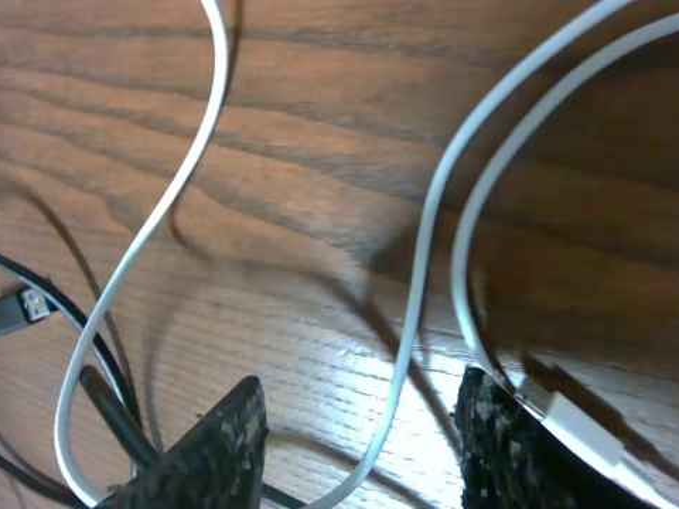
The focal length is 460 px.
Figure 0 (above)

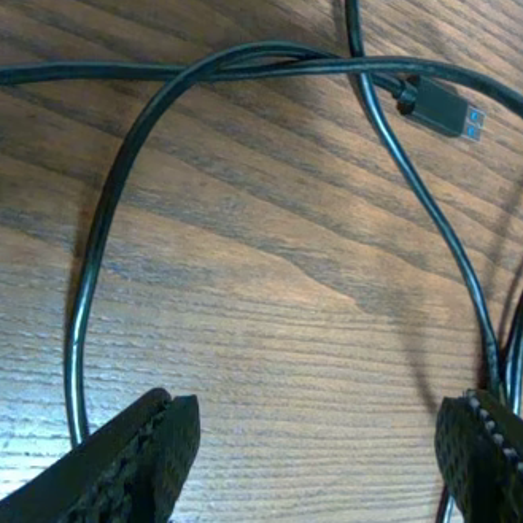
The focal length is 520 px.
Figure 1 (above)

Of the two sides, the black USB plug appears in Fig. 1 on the right.
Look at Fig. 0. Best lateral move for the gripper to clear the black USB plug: right.
